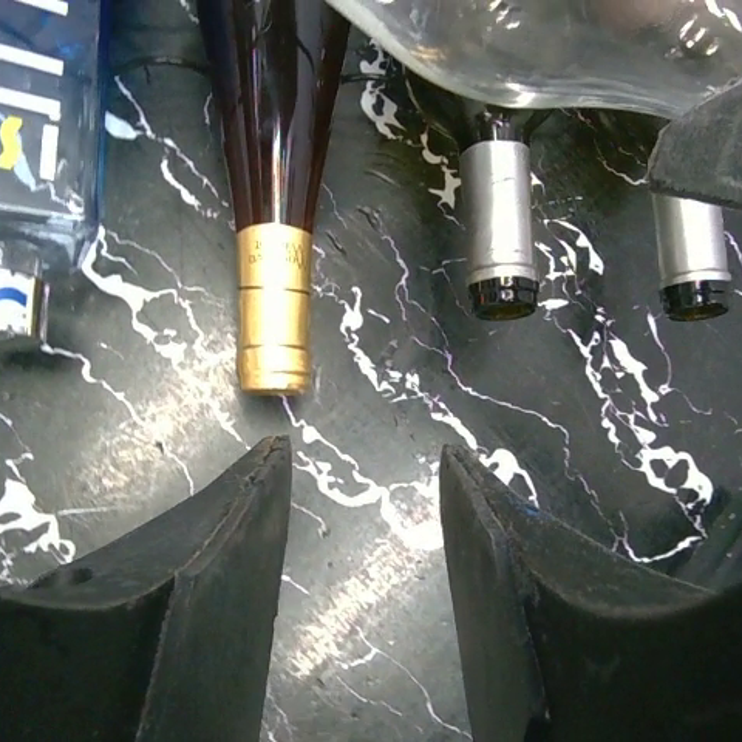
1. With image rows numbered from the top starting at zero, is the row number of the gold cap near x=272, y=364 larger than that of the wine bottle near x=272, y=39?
yes
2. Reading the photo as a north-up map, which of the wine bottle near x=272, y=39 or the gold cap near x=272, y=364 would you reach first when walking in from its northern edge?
the wine bottle
